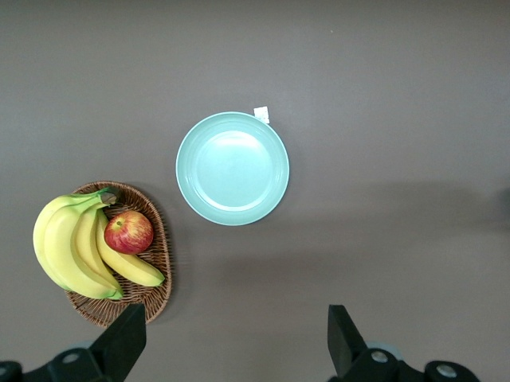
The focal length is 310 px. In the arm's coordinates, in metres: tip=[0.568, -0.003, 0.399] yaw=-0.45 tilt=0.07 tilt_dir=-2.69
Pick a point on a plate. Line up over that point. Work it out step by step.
Plate: pixel (233, 159)
Where the gripper would land: (261, 197)
Offset right in the picture ≈ -0.051 m
Offset up in the picture ≈ 0.069 m
Picture right, in the arm's axes = (cos(yaw), sin(yaw)) = (cos(-0.45), sin(-0.45)) = (0.900, -0.435)
Picture up, in the arm's axes = (-sin(yaw), cos(yaw)) = (0.435, 0.900)
Move = offset right × picture right + offset up × picture up = -0.051 × (0.900, -0.435) + 0.069 × (0.435, 0.900) = (-0.016, 0.084) m
Target = tip + move = (0.568, -0.003) + (-0.016, 0.084) = (0.552, 0.081) m
Length of the move = √((-0.016)² + 0.084²) = 0.086 m
Lined up to begin with (within 0.02 m)? 0.086 ≥ 0.02, so no
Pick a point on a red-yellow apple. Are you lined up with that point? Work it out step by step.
Red-yellow apple: pixel (130, 231)
Where the gripper would land: (261, 197)
Offset right in the picture ≈ -0.217 m
Offset up in the picture ≈ -0.045 m
Picture right, in the arm's axes = (cos(yaw), sin(yaw)) = (cos(-0.45), sin(-0.45)) = (0.900, -0.435)
Picture up, in the arm's axes = (-sin(yaw), cos(yaw)) = (0.435, 0.900)
Move = offset right × picture right + offset up × picture up = -0.217 × (0.900, -0.435) + (-0.045) × (0.435, 0.900) = (-0.215, 0.054) m
Target = tip + move = (0.568, -0.003) + (-0.215, 0.054) = (0.353, 0.051) m
Length of the move = √((-0.215)² + 0.054²) = 0.222 m
Lined up (within 0.02 m)? 0.222 ≥ 0.02, so no
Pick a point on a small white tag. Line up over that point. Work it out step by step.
Small white tag: pixel (260, 113)
Where the gripper would land: (261, 197)
Offset right in the picture ≈ 0.000 m
Offset up in the picture ≈ 0.149 m
Picture right, in the arm's axes = (cos(yaw), sin(yaw)) = (cos(-0.45), sin(-0.45)) = (0.900, -0.435)
Picture up, in the arm's axes = (-sin(yaw), cos(yaw)) = (0.435, 0.900)
Move = offset right × picture right + offset up × picture up = 0.000 × (0.900, -0.435) + 0.149 × (0.435, 0.900) = (0.065, 0.134) m
Target = tip + move = (0.568, -0.003) + (0.065, 0.134) = (0.633, 0.131) m
Length of the move = √(0.065² + 0.134²) = 0.149 m
Lined up to begin with (within 0.02 m)? 0.149 ≥ 0.02, so no
